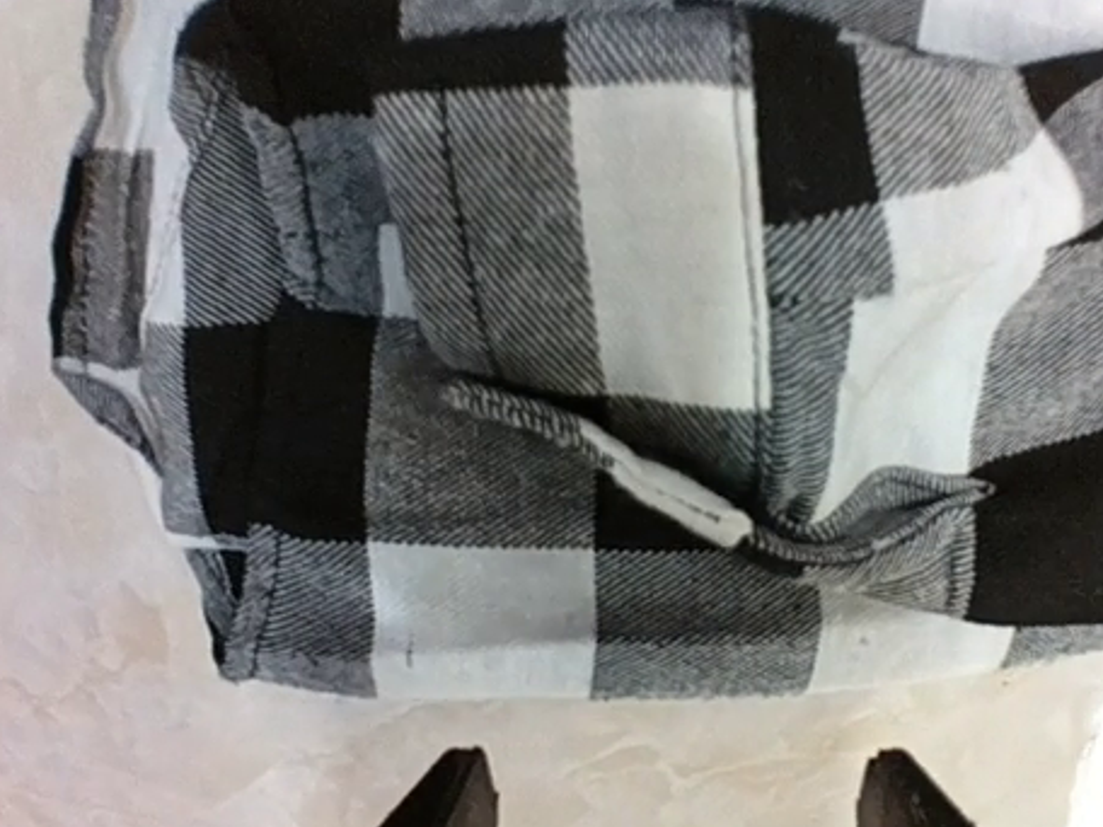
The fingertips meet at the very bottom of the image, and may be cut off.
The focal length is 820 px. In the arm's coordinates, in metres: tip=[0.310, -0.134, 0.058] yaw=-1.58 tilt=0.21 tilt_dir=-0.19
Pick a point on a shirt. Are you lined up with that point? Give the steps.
Shirt: pixel (676, 247)
Where the gripper would land: (668, 640)
Gap right in the image ≈ -0.001 m
Gap up in the image ≈ 0.064 m
Image right, in the arm's axes = (cos(yaw), sin(yaw)) = (cos(-1.58), sin(-1.58)) = (-0.009, -1.000)
Image up, in the arm's axes = (-sin(yaw), cos(yaw)) = (1.000, -0.009)
Move = gap right · image right + gap up · image up = -0.001 · (-0.009, -1.000) + 0.064 · (1.000, -0.009) = (0.064, 0.000) m
Goal = tip + move = (0.310, -0.134) + (0.064, 0.000) = (0.374, -0.134) m
Length of the move = √(0.064² + 0.000²) = 0.064 m
Lined up (within 0.02 m)? 0.064 ≥ 0.02, so no
